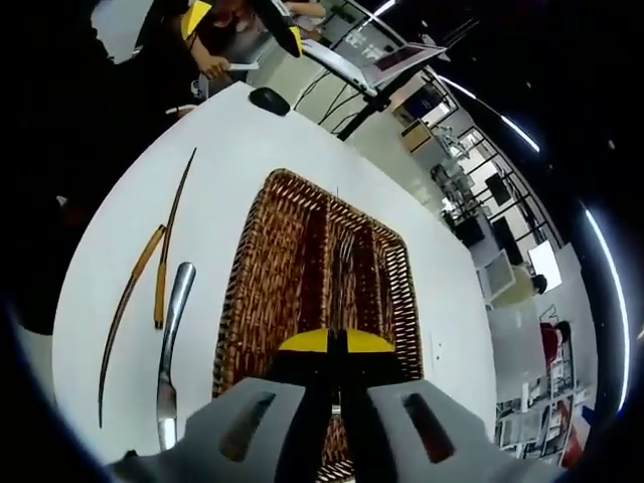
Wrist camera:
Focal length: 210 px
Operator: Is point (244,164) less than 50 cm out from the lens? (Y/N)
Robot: Y
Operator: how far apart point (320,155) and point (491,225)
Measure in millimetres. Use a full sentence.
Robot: The Euclidean distance from point (320,155) to point (491,225) measures 4126 mm.
